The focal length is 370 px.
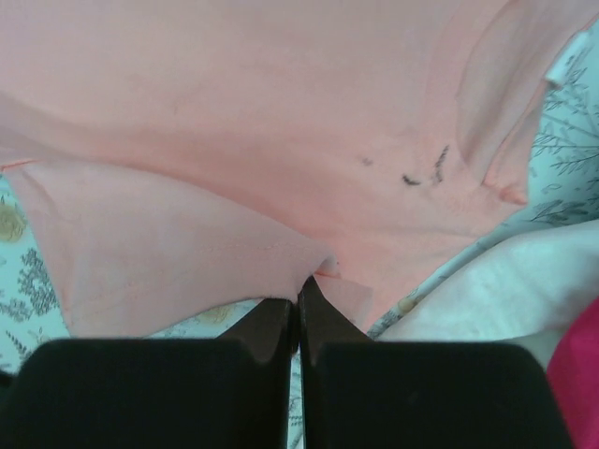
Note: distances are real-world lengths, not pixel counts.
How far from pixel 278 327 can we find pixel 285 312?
0.035 ft

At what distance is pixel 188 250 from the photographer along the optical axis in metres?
0.20

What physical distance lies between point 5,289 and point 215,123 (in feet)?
0.62

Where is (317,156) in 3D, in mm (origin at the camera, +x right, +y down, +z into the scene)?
(11, -45, 231)

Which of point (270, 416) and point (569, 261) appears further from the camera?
point (569, 261)

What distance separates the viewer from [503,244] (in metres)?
0.23

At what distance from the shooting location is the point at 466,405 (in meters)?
0.03

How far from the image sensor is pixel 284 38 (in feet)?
0.69

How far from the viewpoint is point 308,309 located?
0.10 meters

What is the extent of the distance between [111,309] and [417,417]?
0.748 ft

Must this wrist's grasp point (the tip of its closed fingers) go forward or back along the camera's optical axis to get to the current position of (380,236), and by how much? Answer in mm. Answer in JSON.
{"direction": "forward", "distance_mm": 97}

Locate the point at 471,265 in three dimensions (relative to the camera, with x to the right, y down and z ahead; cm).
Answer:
(11.3, 2.4, 24.2)

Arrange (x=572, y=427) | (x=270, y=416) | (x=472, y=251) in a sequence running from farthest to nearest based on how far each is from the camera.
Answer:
(x=472, y=251) → (x=572, y=427) → (x=270, y=416)

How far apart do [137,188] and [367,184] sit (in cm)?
13.9

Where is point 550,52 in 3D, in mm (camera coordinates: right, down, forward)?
(149, -104, 216)

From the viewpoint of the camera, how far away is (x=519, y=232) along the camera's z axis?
247 mm

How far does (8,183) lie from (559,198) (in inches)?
14.12

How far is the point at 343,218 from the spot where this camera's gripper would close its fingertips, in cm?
10.1

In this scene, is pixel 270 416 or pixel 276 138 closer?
pixel 270 416

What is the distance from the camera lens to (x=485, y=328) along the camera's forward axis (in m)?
0.23

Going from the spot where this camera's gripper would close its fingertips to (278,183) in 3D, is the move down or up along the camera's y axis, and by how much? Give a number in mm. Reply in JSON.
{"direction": "up", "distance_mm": 48}

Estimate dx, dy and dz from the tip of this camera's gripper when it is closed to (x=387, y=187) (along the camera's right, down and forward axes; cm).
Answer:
(5.8, -4.6, 8.8)

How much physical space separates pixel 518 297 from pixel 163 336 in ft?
0.78

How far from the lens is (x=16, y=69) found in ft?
0.70

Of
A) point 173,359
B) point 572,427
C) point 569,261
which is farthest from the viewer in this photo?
point 569,261

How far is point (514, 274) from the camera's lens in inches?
8.79
